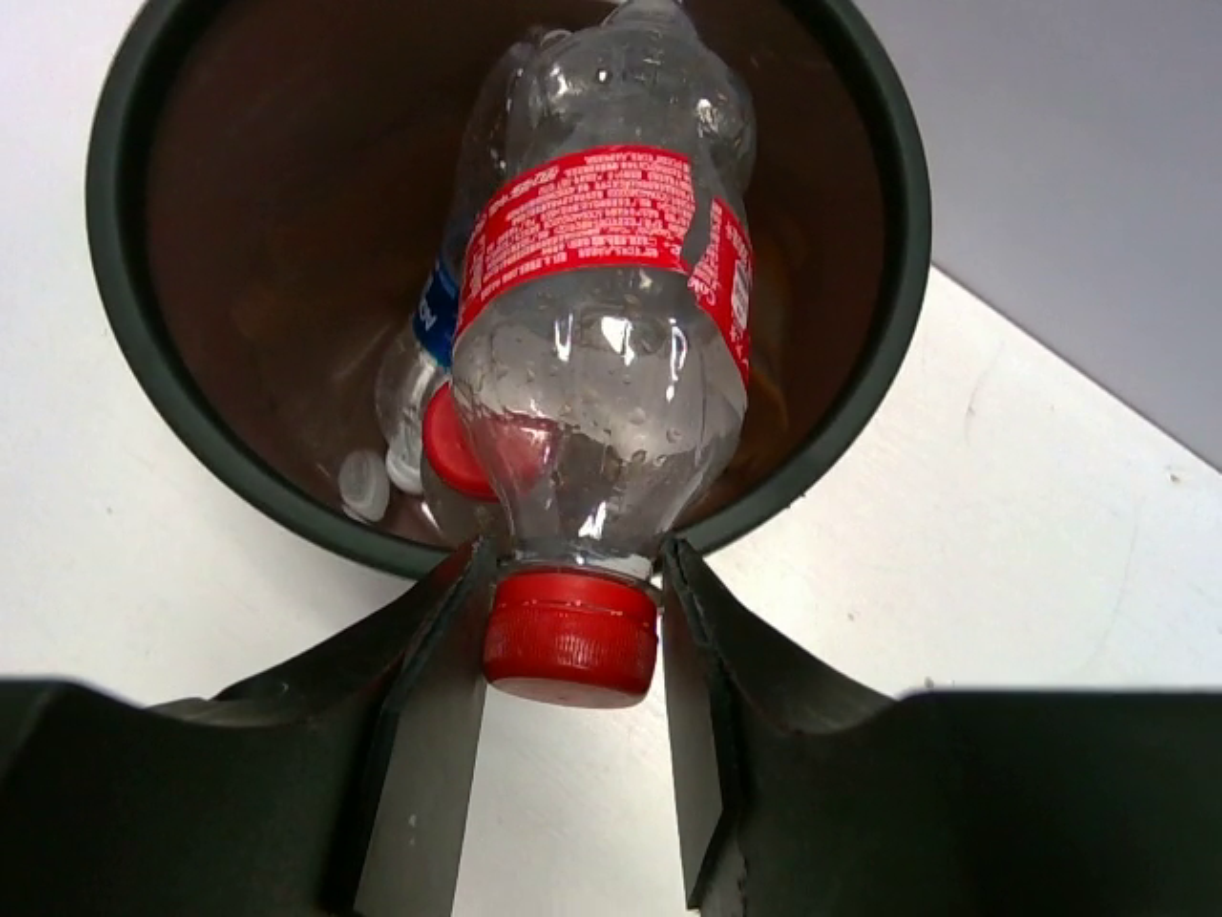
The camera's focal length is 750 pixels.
Q: Would you mind estimating how wide the red cap at (569, 640) is?
Options: 13.3 cm | 6.1 cm | 2.8 cm | 1.3 cm
A: 2.8 cm
Q: Please report the distance between the lens and the red-labelled bottle at (600, 352).
Options: 19.0 cm | 13.5 cm
A: 13.5 cm
Q: How far away does the red cap at (569, 640) sit from the point where this was shot?
Options: 6.5 cm | 11.8 cm
A: 11.8 cm
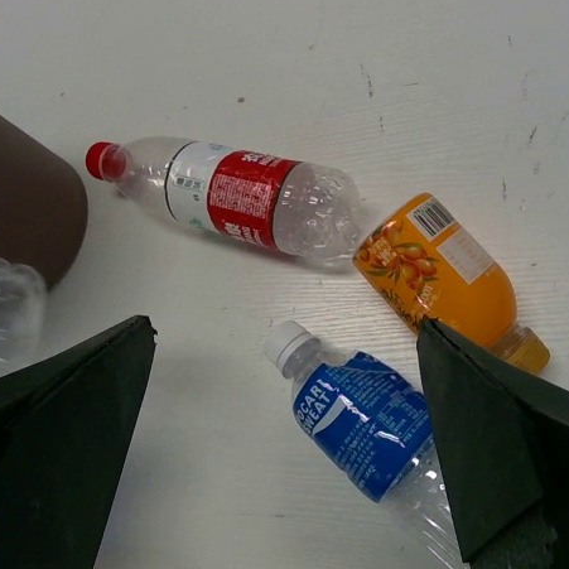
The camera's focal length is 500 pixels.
Q: Would you mind estimating how wide the blue label at (365, 416) is?
Options: 1.9 cm | 4.5 cm | 6.8 cm | 2.9 cm
A: 6.8 cm
Q: Please report the distance between the lens and the blue label at (365, 416).
Options: 9.1 cm | 5.4 cm | 15.4 cm | 26.0 cm
A: 26.0 cm
Q: How far away does the red cap at (105, 164) sit from the point where this was shot?
Options: 39.1 cm | 134.1 cm | 88.9 cm | 59.0 cm
A: 39.1 cm
